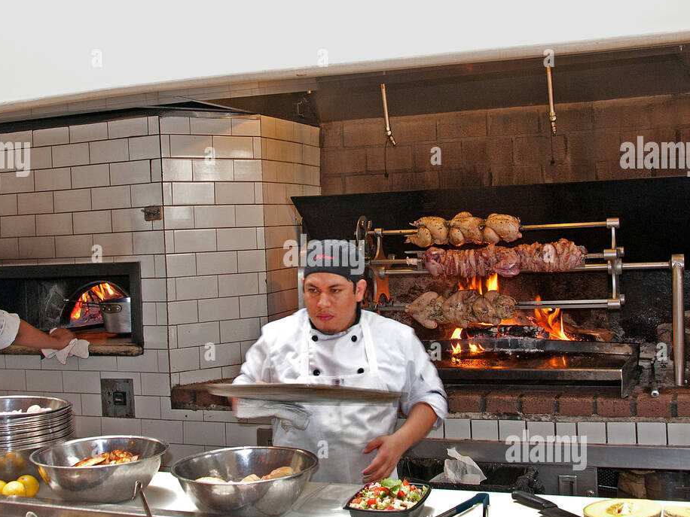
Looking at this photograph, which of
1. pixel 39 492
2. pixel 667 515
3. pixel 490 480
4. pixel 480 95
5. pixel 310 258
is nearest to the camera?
pixel 667 515

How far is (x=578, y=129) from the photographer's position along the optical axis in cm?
487

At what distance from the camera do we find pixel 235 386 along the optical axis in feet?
6.96

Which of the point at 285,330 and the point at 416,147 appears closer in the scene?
the point at 285,330

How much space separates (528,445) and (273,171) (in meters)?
2.30

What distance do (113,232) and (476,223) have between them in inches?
85.9

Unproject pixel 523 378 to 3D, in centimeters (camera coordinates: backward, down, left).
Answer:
(-397, 61, -91)

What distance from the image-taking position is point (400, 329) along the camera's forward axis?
10.8ft

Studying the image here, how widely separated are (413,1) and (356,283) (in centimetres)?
158

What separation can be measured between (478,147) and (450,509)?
130 inches

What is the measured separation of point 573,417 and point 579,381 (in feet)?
0.59

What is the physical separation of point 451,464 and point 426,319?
116 centimetres

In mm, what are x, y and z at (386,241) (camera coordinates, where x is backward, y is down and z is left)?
(-5037, -110, -268)

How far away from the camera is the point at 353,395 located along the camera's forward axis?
2.04 meters

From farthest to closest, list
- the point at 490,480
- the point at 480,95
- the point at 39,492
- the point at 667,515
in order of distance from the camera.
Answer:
the point at 480,95, the point at 490,480, the point at 39,492, the point at 667,515

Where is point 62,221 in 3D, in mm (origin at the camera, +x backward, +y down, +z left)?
(-4893, -233, 1784)

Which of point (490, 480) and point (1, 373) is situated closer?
point (490, 480)

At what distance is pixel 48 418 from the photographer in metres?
2.66

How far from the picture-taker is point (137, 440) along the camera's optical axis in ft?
8.53

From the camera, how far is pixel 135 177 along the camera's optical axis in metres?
4.67

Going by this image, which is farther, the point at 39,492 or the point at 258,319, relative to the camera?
the point at 258,319

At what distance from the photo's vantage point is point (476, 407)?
390 centimetres

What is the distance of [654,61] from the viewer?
154 inches
